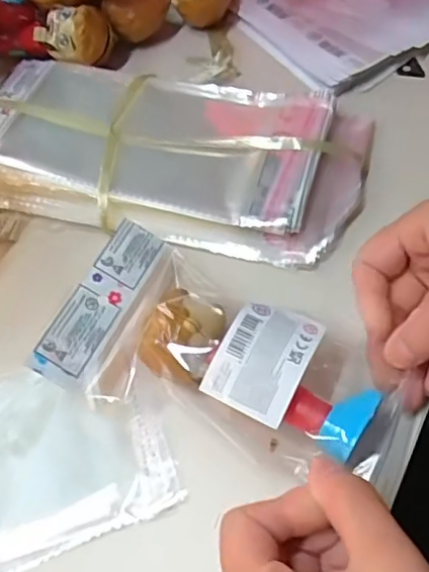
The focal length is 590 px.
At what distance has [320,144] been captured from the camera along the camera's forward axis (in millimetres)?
351

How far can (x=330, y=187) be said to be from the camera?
34.9 centimetres

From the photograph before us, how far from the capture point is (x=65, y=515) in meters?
0.29

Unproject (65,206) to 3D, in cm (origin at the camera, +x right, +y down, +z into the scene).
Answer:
(-9.6, -5.1, 38.1)

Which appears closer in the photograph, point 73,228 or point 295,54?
point 73,228

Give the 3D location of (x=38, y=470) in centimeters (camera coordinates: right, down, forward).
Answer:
(-9.0, 9.5, 30.1)

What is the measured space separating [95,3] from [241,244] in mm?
226

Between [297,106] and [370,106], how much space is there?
0.06m

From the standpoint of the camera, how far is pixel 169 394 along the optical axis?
12.09 inches

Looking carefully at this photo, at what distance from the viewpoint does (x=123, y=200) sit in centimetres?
36.5

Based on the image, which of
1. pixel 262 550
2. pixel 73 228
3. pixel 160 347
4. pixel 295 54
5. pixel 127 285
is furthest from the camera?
pixel 295 54

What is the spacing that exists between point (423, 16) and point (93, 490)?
381 mm

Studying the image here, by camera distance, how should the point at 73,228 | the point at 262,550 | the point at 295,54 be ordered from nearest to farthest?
1. the point at 262,550
2. the point at 73,228
3. the point at 295,54

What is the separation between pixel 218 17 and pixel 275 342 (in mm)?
291

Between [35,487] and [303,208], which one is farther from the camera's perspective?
[303,208]

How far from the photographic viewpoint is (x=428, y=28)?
41.5 cm

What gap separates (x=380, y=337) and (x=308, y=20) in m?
0.26

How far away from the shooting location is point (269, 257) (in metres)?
0.34

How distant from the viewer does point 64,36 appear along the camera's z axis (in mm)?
421

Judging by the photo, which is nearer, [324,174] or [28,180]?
[324,174]

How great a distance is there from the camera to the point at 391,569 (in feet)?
0.66

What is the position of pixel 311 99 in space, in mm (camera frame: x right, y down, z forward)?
(61, -118, 371)

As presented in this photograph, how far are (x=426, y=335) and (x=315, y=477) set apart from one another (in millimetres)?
81
